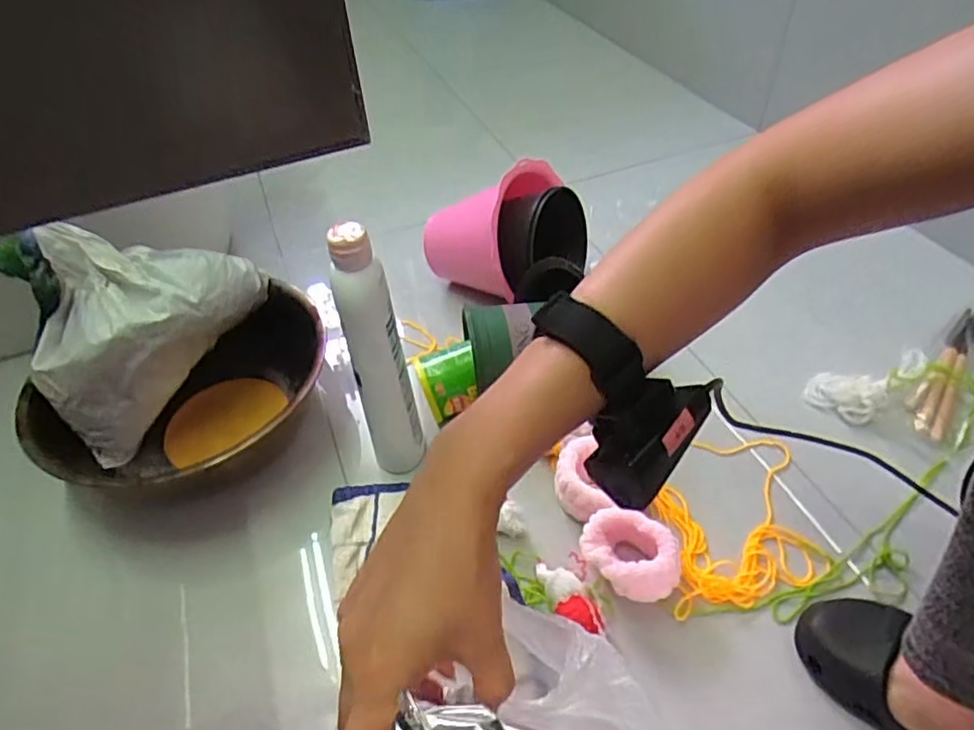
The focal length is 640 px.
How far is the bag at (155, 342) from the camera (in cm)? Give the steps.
Edges: (105, 239), (105, 469)
True size ≈ 23.1 cm
Size in pixels = 469 - 239 = 230 px
Distance from the camera = focal length × true size / size in pixels = 640 × 23.1 / 230 = 64.3 cm
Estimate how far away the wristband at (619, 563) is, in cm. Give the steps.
Edges: (579, 552), (680, 552)
True size ≈ 8.2 cm
Size in pixels = 680 - 579 = 101 px
Distance from the camera = focal length × true size / size in pixels = 640 × 8.2 / 101 = 52.0 cm
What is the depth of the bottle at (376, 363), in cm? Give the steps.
Edges: (344, 221), (407, 472)
True size ≈ 22.2 cm
Size in pixels = √((407 - 344)² + (472 - 221)²) = 259 px
Distance from the camera = focal length × true size / size in pixels = 640 × 22.2 / 259 = 54.9 cm
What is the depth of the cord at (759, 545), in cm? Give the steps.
Edges: (704, 443), (740, 611)
True size ≈ 15.2 cm
Size in pixels = √((740 - 704)² + (611 - 443)²) = 172 px
Distance from the camera = focal length × true size / size in pixels = 640 × 15.2 / 172 = 56.6 cm
